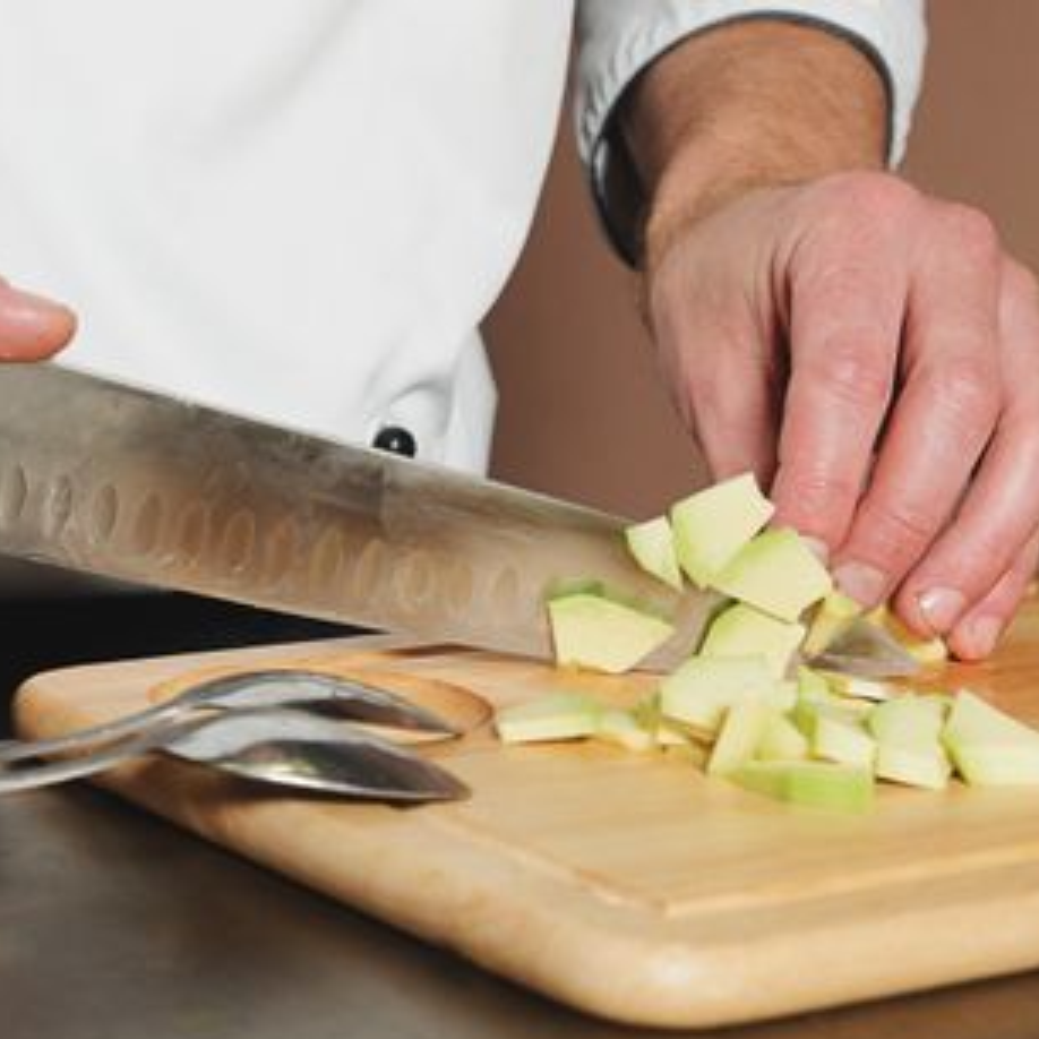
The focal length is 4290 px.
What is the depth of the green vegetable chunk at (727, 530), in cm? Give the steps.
Endpoints: (755, 477), (677, 561)
Physical span: about 2.6 cm
Apparent span = sqrt((755 - 677)^2 + (561 - 477)^2) = 115 px
Distance from the camera = focal length * physical span / apparent span = 4290 * 2.6 / 115 = 97.0 cm
